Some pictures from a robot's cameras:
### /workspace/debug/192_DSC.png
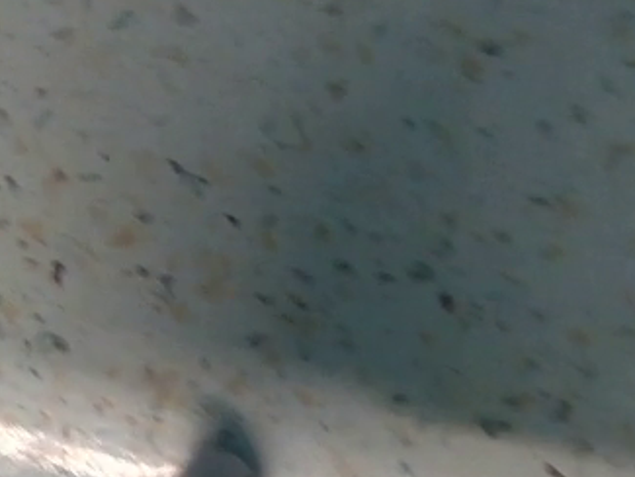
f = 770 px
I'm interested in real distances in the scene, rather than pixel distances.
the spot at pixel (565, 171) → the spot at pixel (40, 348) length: 8.4 cm
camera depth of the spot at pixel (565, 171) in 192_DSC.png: 11.2 cm
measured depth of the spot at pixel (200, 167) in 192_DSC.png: 11.4 cm
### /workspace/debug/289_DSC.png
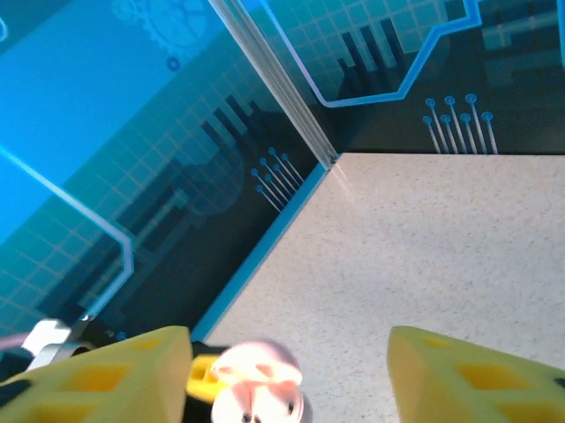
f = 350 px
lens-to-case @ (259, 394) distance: 16.1 cm
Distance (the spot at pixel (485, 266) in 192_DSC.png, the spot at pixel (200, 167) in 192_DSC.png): 4.4 cm
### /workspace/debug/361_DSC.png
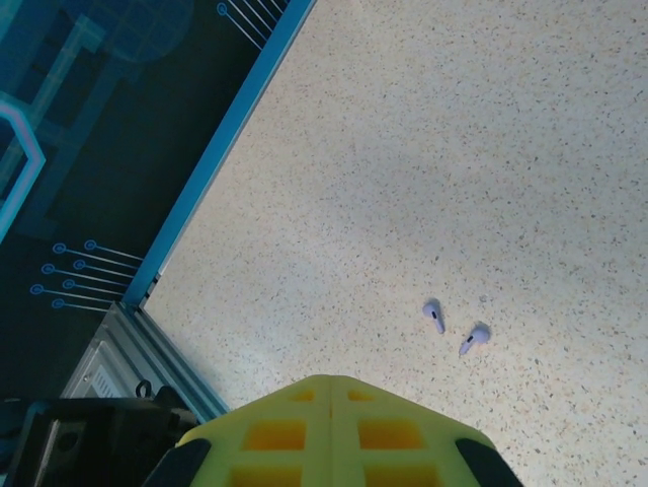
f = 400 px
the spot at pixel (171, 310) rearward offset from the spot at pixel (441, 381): 23.0 cm
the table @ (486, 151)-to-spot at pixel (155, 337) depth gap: 19.2 cm
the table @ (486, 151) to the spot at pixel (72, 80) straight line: 53.6 cm
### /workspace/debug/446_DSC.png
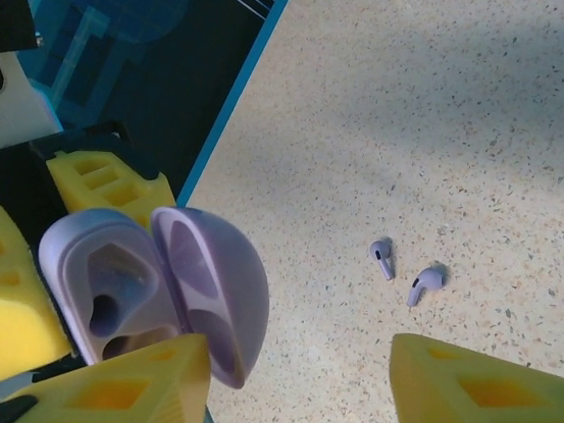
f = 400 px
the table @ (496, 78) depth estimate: 29.1 cm
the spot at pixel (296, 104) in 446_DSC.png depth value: 50.6 cm
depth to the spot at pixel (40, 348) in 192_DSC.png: 12.0 cm
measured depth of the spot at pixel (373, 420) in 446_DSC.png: 27.8 cm
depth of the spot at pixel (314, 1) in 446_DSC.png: 56.3 cm
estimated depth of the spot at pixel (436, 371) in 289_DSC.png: 6.6 cm
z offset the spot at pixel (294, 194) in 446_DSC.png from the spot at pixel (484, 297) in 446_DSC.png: 19.9 cm
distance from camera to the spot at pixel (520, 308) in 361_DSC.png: 37.4 cm
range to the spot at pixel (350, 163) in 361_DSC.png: 52.2 cm
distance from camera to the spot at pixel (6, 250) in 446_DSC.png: 9.8 cm
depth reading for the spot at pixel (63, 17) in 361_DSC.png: 49.0 cm
